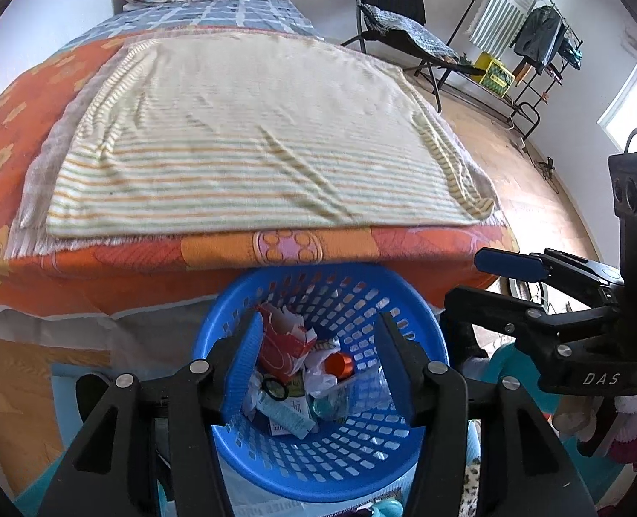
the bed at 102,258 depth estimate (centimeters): 14.6
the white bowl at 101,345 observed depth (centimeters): White bowl not visible.
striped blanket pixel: 252,151
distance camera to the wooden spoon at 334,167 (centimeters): No wooden spoon in this image.
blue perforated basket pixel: 418,322
